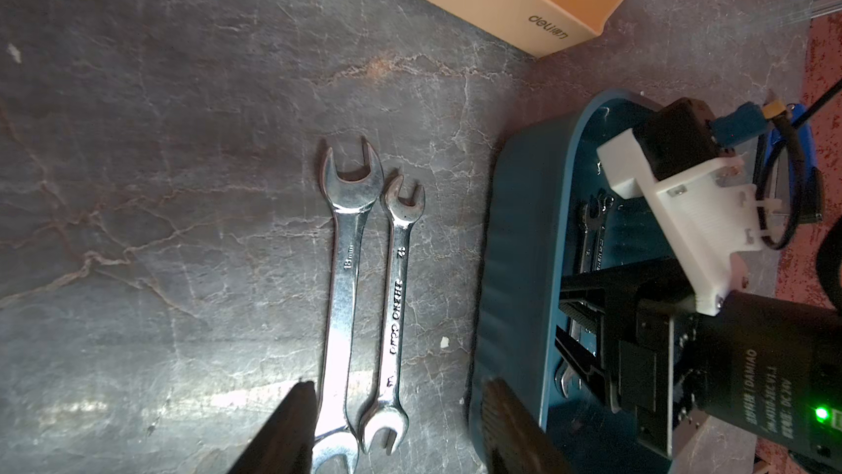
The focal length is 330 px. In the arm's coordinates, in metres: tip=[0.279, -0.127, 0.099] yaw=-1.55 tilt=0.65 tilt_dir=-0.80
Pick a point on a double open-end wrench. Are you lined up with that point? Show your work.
Double open-end wrench: at (351, 196)
Where the gripper would land if it went straight down: (315, 305)
Gap right in the image ≈ 0.020 m
Gap up in the image ≈ 0.053 m
Image right, in the arm's axes = (cos(yaw), sin(yaw)) = (cos(-1.55), sin(-1.55)) = (0.021, -1.000)
Image up, in the arm's axes = (-sin(yaw), cos(yaw)) = (1.000, 0.021)
Move = gap right × image right + gap up × image up = 0.020 × (0.021, -1.000) + 0.053 × (1.000, 0.021) = (0.053, -0.019) m
Target = tip + move = (0.279, -0.127) + (0.053, -0.019) = (0.332, -0.146) m
Distance to move = √(0.053² + (-0.019)²) = 0.056 m
Lined up (within 0.02 m)? 0.056 ≥ 0.02, so no
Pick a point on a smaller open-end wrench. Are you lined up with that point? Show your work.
Smaller open-end wrench: at (384, 414)
Where the gripper would land if it went straight down: (315, 305)
Gap right in the image ≈ 0.039 m
Gap up in the image ≈ -0.066 m
Image right, in the arm's axes = (cos(yaw), sin(yaw)) = (cos(-1.55), sin(-1.55)) = (0.021, -1.000)
Image up, in the arm's axes = (-sin(yaw), cos(yaw)) = (1.000, 0.021)
Move = gap right × image right + gap up × image up = 0.039 × (0.021, -1.000) + (-0.066) × (1.000, 0.021) = (-0.065, -0.040) m
Target = tip + move = (0.279, -0.127) + (-0.065, -0.040) = (0.214, -0.167) m
Distance to move = √((-0.065)² + (-0.040)²) = 0.076 m
Lined up (within 0.02 m)? 0.076 ≥ 0.02, so no
